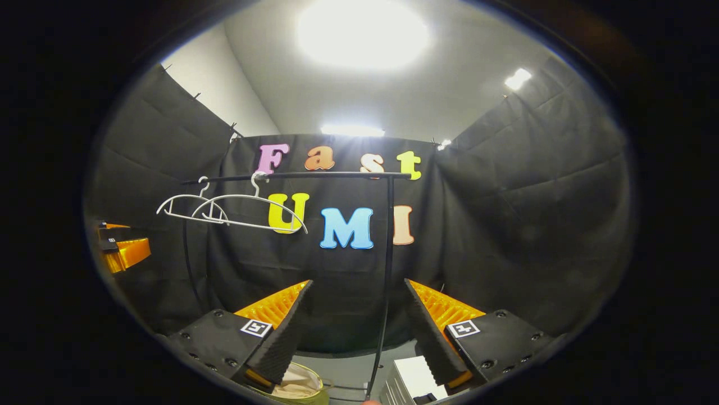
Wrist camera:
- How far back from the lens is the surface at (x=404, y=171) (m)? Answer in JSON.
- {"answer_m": 1.258}
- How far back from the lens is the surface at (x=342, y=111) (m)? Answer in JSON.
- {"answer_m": 2.530}
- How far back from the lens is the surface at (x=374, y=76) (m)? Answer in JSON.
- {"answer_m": 1.793}
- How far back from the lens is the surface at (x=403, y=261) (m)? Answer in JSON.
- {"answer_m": 1.064}
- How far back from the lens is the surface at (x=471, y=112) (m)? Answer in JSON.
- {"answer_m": 2.183}
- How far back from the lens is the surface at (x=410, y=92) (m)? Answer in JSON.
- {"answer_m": 2.035}
